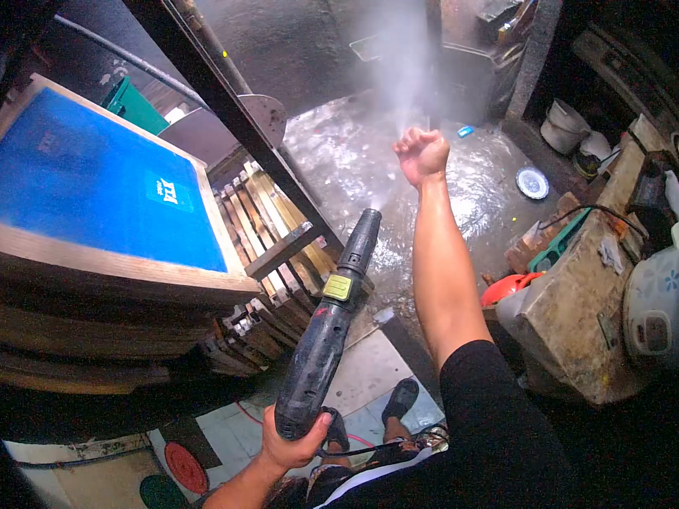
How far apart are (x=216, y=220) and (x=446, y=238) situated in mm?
491

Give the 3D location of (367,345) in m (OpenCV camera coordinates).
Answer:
(0.140, 0.470, 1.290)

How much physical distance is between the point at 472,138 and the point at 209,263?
166.1cm

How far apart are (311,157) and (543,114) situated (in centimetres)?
156.0

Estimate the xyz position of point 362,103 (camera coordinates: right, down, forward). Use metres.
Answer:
(0.159, -1.155, 1.758)

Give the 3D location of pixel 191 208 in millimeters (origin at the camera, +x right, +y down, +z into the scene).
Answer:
(-326, -99, 501)

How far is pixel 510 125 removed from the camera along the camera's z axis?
1218 mm

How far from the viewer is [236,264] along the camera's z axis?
529 millimetres

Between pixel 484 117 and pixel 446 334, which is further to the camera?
pixel 484 117

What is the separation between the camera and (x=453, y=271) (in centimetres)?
30.5

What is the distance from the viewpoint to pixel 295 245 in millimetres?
564

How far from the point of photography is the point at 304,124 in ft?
6.383

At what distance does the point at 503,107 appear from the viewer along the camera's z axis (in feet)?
3.844

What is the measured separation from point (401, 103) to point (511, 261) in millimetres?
1283

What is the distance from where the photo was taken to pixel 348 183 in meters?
1.605

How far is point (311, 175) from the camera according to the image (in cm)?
171.9

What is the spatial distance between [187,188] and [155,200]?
144 millimetres

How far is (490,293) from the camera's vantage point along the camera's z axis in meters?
0.993

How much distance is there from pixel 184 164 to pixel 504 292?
118.7cm
